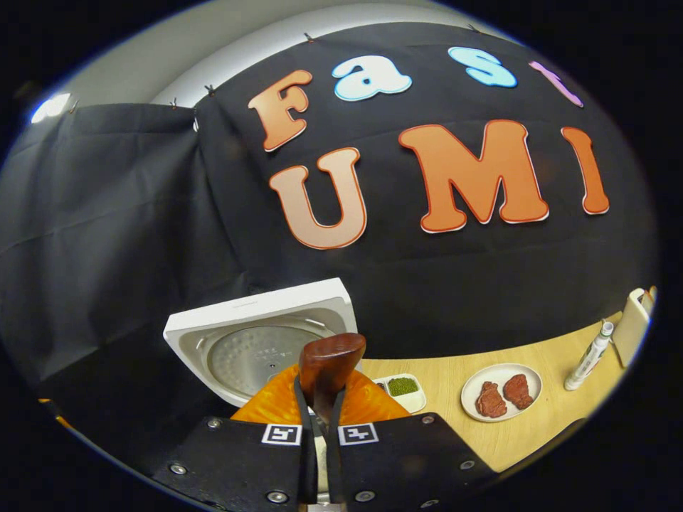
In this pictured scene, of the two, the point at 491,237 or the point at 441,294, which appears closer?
the point at 491,237

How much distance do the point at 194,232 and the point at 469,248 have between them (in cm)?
89.1

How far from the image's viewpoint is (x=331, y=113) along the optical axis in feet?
1.832

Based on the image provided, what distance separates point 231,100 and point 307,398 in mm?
1094

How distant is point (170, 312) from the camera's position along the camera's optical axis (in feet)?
1.815

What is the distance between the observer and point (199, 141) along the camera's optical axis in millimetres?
760

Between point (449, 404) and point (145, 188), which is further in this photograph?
point (145, 188)

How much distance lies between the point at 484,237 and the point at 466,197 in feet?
0.418

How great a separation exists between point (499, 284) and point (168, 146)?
50.95 inches

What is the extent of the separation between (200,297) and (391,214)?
0.696 meters

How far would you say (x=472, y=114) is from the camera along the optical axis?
42.0cm

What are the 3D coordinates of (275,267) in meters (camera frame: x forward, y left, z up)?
(0.857, 0.254, -0.051)

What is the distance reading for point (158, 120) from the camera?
542mm

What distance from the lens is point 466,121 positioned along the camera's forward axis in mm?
434

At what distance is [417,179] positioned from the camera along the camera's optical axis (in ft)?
1.787

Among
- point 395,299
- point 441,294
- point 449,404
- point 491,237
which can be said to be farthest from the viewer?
point 395,299

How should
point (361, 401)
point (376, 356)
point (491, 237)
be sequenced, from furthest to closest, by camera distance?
point (376, 356) > point (491, 237) > point (361, 401)

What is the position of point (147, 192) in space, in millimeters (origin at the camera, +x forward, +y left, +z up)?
(533, 650, 256)

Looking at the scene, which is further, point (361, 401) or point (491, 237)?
point (491, 237)

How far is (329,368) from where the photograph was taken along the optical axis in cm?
9.0

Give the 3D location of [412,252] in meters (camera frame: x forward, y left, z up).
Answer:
(0.619, -0.199, 0.011)

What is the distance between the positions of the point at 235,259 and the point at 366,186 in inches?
23.71

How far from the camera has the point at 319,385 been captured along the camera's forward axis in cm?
9.3
